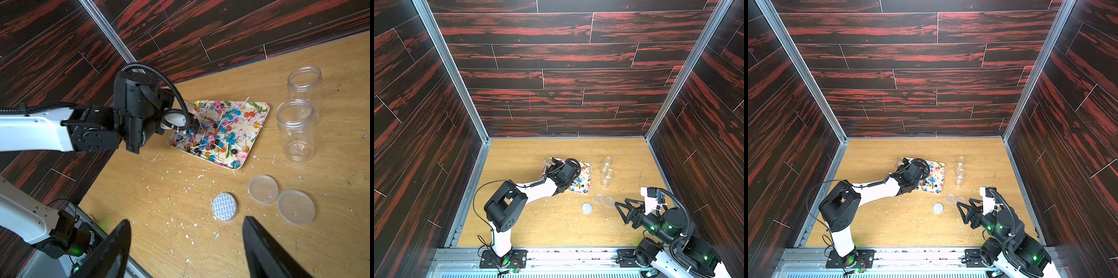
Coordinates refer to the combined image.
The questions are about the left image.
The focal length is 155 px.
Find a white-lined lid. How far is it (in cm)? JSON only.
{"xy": [224, 207], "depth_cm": 33.4}
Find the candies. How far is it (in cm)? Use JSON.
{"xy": [219, 135], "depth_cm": 47.1}
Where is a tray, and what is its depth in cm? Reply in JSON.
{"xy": [262, 112], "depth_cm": 43.5}
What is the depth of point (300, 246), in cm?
24.7
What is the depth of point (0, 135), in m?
0.234
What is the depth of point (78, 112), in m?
0.257
